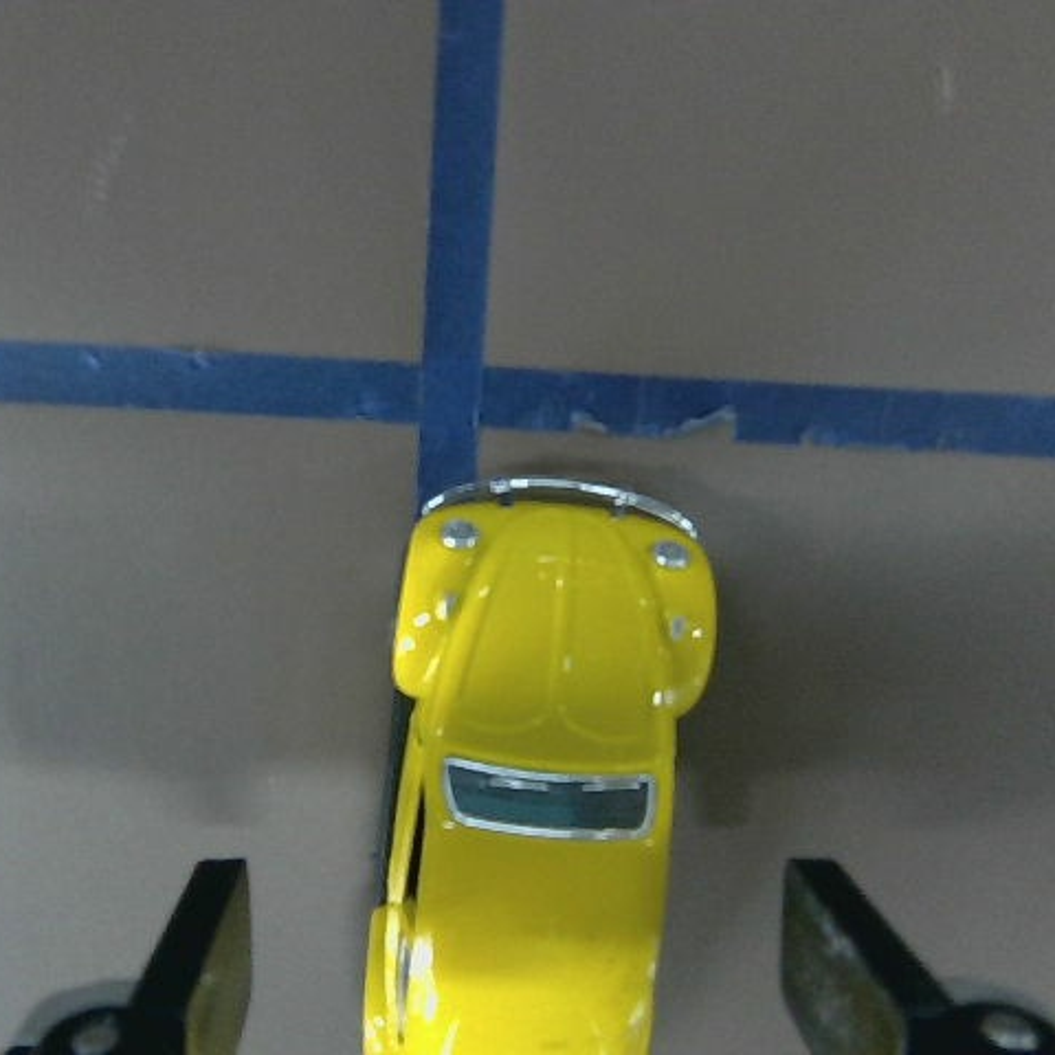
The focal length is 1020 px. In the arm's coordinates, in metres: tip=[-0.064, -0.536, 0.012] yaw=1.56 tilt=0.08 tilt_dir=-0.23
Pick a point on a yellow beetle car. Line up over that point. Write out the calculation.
Yellow beetle car: pixel (548, 726)
Spot straight below the gripper: (511, 896)
Error right in the image ~ 0.004 m
Error up in the image ~ 0.036 m
Image right, in the arm's axes = (cos(yaw), sin(yaw)) = (cos(1.56), sin(1.56)) = (0.011, 1.000)
Image up, in the arm's axes = (-sin(yaw), cos(yaw)) = (-1.000, 0.011)
Move = error right * image right + error up * image up = 0.004 * (0.011, 1.000) + 0.036 * (-1.000, 0.011) = (-0.036, 0.004) m
Goal = tip + move = (-0.064, -0.536) + (-0.036, 0.004) = (-0.100, -0.532) m
Length of the move = sqrt((-0.036)**2 + 0.004**2) = 0.036 m
Lined up to begin with (within 0.02 m)? 0.036 >= 0.02, so no
